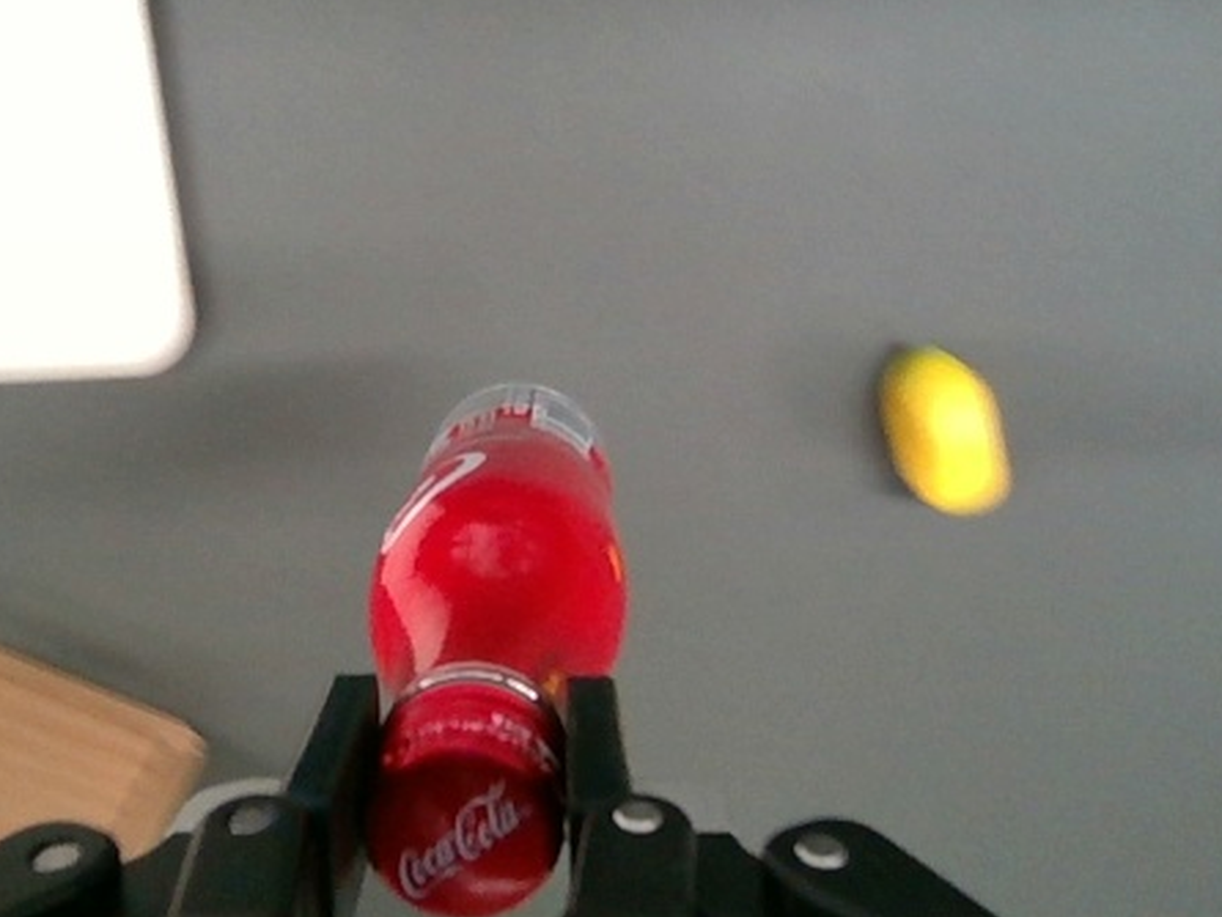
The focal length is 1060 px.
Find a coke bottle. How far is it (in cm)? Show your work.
Position in the image: (501, 580)
Edge pixels: (374, 649), (615, 652)
Apparent size = √((615 - 374)² + (652 - 649)²) = 241 px
Physical size ≈ 4.2 cm
Distance = focal length × physical size / apparent size = 1060 × 4.2 / 241 = 18.5 cm
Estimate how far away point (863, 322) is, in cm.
54.3
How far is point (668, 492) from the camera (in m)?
0.57
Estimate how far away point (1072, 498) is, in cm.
57.8
